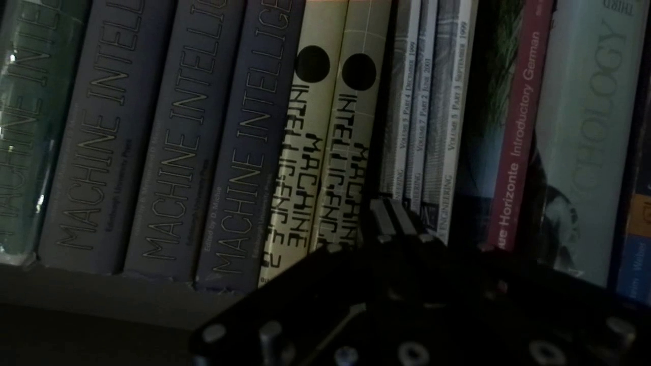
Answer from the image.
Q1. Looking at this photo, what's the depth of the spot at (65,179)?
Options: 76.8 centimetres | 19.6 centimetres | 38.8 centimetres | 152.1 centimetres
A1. 19.6 centimetres

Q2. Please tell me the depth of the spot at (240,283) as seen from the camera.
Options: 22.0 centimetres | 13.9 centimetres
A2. 22.0 centimetres

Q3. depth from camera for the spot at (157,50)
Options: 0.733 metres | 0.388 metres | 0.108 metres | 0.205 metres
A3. 0.205 metres

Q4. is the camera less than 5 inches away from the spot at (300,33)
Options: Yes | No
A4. No

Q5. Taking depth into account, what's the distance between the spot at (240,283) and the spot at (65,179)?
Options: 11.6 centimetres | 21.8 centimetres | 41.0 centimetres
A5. 11.6 centimetres

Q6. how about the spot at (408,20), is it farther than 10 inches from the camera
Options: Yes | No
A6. No

